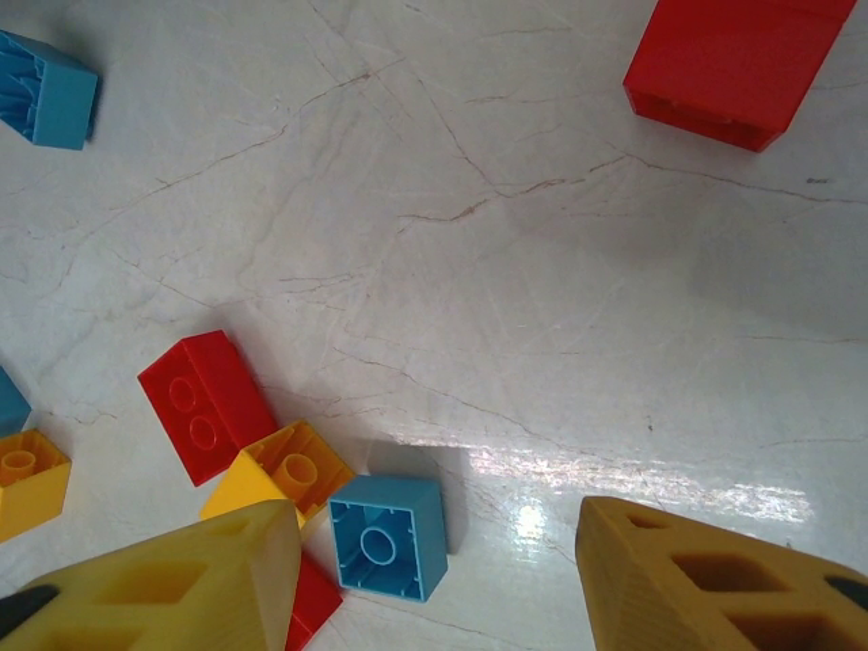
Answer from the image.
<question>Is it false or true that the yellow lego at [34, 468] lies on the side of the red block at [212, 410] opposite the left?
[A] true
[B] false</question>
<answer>B</answer>
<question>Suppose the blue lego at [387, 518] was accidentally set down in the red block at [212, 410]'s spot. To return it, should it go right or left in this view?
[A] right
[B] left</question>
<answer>A</answer>
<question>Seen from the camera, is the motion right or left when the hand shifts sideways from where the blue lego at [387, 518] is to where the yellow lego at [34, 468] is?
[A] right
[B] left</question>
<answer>B</answer>
